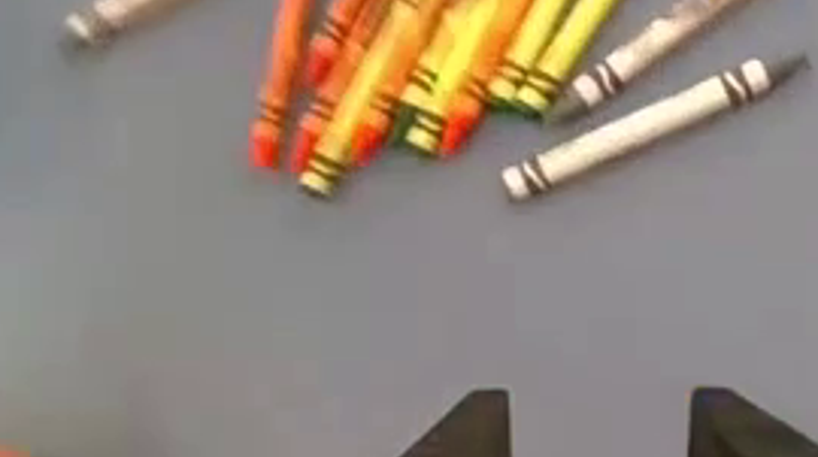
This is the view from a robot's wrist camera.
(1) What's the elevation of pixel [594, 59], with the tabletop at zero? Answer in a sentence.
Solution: Its height is 0.000 metres.
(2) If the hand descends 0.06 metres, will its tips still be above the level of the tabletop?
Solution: Yes.
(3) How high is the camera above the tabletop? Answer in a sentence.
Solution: The camera is at 0.254 metres.
